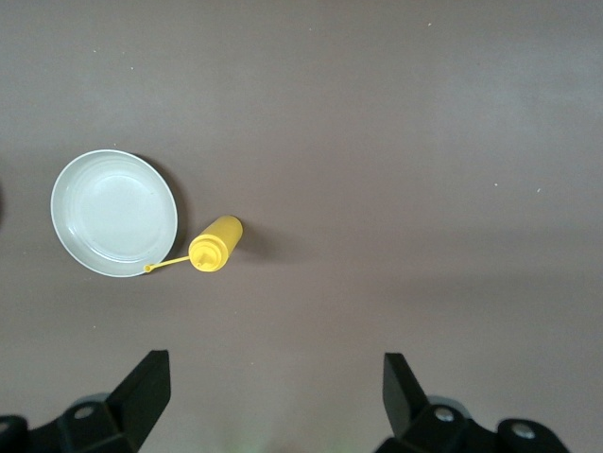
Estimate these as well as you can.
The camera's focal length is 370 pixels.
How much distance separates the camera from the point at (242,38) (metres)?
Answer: About 0.520 m.
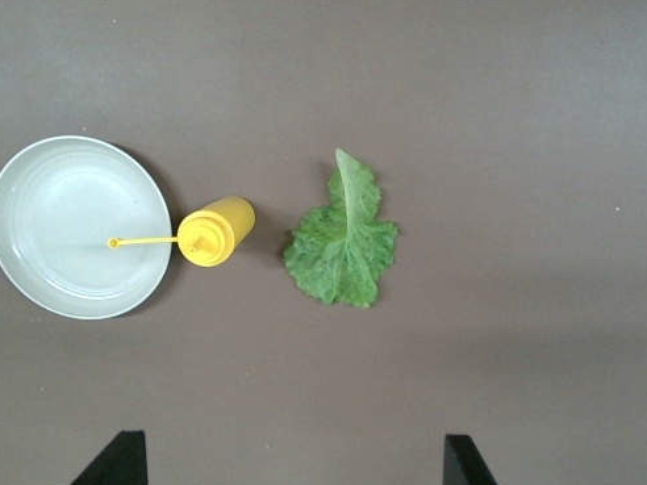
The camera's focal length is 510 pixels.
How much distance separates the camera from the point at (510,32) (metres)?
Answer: About 0.519 m.
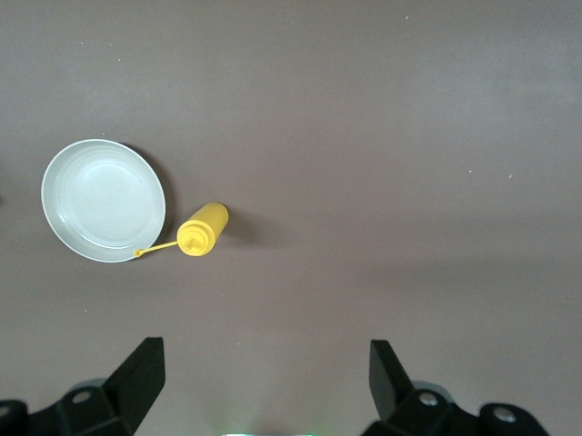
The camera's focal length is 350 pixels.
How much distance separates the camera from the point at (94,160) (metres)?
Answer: About 0.554 m.
